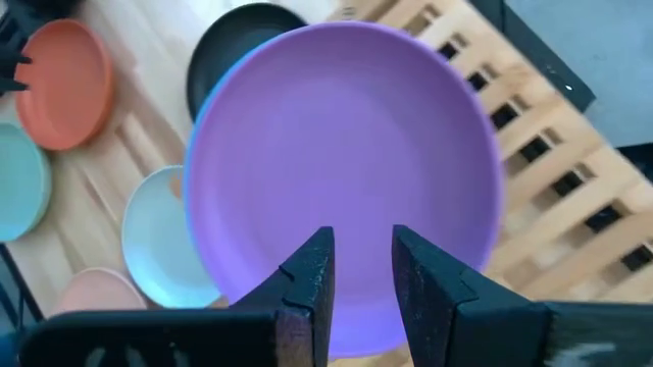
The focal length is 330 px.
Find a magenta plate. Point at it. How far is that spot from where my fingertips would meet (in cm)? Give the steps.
Where the fingertips would meet: at (364, 240), depth ≈ 10.9 cm
Magenta plate: at (343, 143), depth ≈ 22.6 cm
Ahead = object depth - fingertip depth = 22.6 - 10.9 = 11.7 cm
Right of the fingertips ≈ -0.3 cm
Down from the fingertips ≈ -4.6 cm
Straight-line distance = sqrt(ahead^2 + right^2 + down^2) = sqrt(11.7^2 + (-0.3)^2 + (-4.6)^2) = 12.6 cm
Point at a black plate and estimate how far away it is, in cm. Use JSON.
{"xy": [255, 21], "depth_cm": 42.2}
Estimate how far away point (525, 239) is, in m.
0.198
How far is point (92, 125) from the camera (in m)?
0.489
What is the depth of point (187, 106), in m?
0.473
